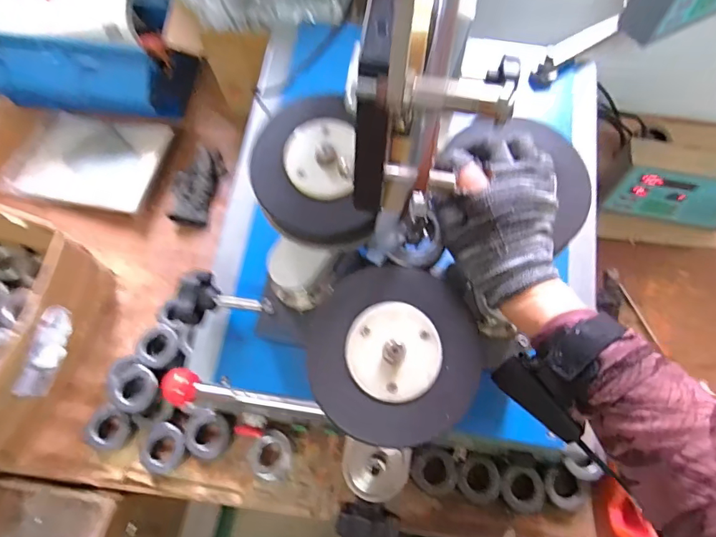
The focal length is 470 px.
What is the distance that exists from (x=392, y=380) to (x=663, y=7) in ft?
1.981

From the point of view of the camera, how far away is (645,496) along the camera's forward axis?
27.5cm

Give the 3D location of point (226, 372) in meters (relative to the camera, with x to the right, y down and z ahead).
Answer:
(-0.157, 0.123, 0.591)

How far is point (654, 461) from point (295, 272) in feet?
1.104

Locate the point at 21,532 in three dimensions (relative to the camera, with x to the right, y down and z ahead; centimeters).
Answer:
(-56.9, 44.5, 87.3)

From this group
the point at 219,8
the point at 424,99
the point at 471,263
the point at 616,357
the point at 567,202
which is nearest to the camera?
the point at 424,99

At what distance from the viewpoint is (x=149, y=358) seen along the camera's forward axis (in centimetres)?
72.4

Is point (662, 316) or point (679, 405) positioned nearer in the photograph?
point (679, 405)

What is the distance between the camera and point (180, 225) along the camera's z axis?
861 millimetres

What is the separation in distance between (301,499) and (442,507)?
0.665 feet

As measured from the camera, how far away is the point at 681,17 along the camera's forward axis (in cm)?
58.6

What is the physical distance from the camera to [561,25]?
797mm

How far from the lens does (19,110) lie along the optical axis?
94.2 centimetres

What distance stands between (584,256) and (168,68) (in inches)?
30.55

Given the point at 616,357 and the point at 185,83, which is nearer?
the point at 616,357

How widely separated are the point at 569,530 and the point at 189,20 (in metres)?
1.001

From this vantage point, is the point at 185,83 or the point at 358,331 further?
the point at 185,83

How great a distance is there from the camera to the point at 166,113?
0.876m

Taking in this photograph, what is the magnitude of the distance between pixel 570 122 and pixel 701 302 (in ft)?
1.385

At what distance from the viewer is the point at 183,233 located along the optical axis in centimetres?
86.7

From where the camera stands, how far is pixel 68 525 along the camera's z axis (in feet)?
2.876

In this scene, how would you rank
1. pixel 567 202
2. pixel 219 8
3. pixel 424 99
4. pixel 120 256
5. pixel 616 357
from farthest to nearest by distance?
pixel 120 256
pixel 219 8
pixel 567 202
pixel 616 357
pixel 424 99

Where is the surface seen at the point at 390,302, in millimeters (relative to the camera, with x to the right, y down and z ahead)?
(26, 25, 362)
